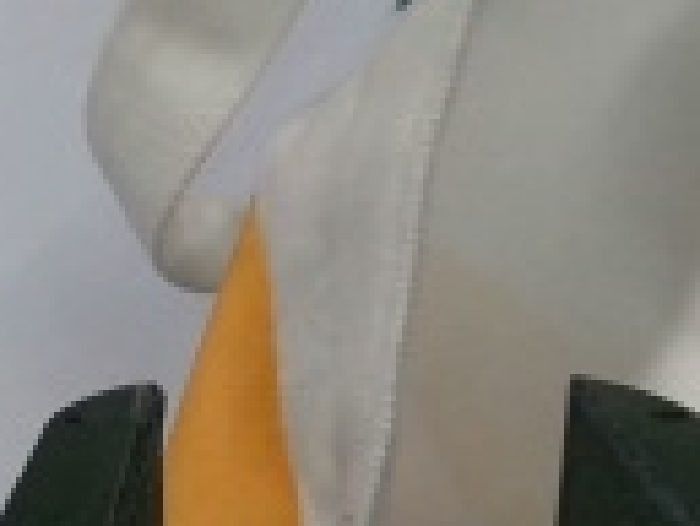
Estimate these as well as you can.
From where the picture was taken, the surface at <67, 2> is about 13.8 inches away.
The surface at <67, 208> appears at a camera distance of 11.6 inches.
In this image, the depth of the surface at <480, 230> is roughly 7.9 inches.
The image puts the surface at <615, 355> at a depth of 7.5 inches.
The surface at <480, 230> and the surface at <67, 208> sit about 5.2 inches from each other.
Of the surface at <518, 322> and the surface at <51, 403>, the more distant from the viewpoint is the surface at <51, 403>.
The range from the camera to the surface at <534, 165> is 8.0 inches.
